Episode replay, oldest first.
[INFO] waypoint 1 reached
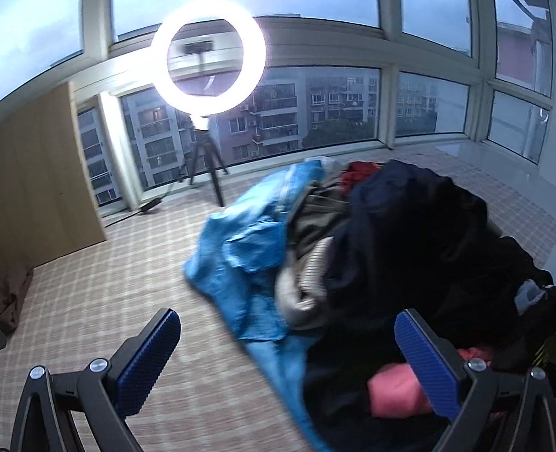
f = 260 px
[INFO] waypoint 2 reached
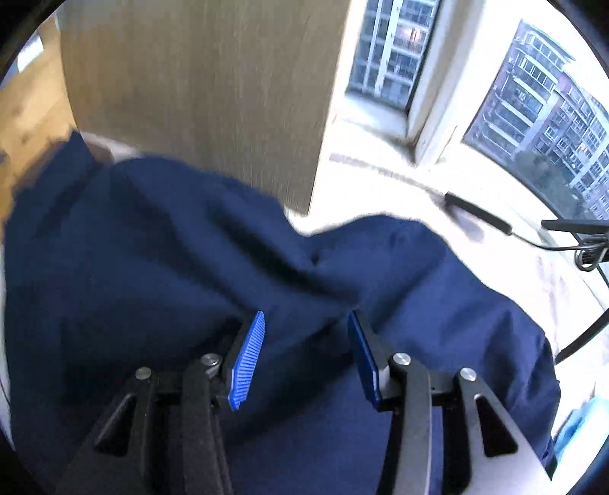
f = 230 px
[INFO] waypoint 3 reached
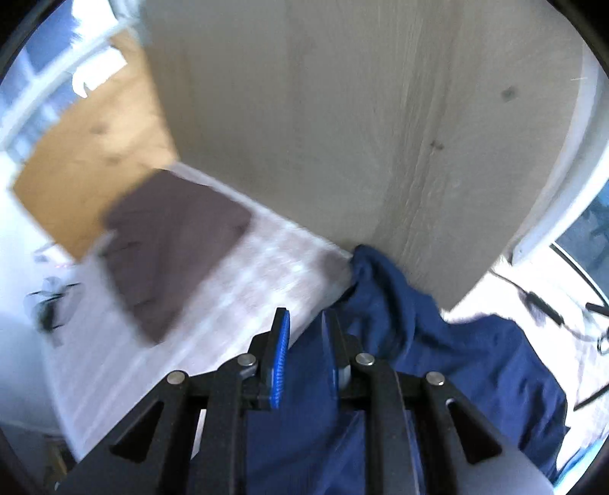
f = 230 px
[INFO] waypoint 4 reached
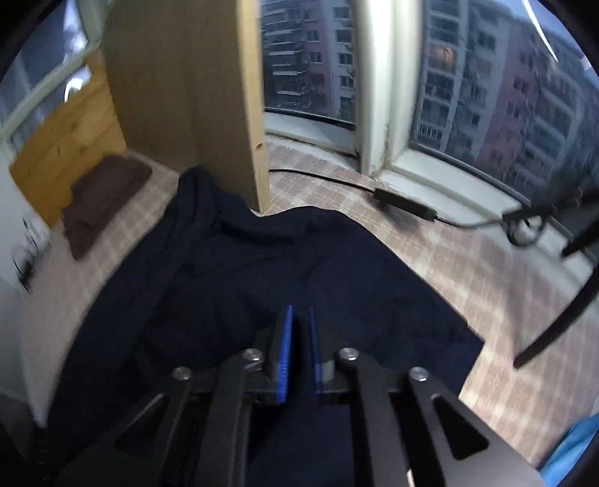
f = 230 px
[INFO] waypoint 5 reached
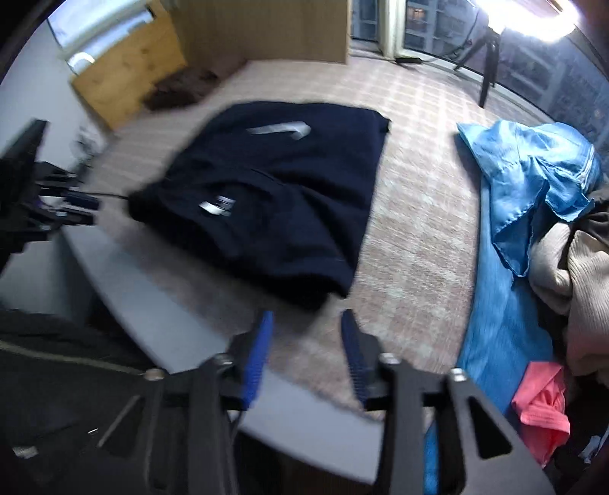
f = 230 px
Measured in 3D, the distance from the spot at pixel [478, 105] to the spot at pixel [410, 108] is 6.3 in.
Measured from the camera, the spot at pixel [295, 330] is 7.4 in away.
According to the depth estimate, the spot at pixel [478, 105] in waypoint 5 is 10.8 in from the camera.
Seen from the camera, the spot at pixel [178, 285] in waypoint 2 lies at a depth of 5.0 in.
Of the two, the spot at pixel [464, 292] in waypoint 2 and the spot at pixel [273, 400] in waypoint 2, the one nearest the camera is the spot at pixel [273, 400] in waypoint 2.
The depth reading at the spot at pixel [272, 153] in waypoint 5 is 9.5 in.
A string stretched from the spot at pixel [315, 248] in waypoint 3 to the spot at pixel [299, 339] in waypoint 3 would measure 4.1 in.
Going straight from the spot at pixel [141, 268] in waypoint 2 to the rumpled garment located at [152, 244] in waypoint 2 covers 0.7 in.
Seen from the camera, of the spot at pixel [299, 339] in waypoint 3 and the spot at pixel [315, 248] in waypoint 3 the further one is the spot at pixel [315, 248] in waypoint 3.
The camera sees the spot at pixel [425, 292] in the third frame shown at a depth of 8.9 in.
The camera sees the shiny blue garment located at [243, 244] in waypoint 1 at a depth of 14.0 in.
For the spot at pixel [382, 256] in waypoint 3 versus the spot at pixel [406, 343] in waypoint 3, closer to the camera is the spot at pixel [406, 343] in waypoint 3.
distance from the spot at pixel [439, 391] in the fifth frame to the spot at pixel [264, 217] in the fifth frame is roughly 7.0 in
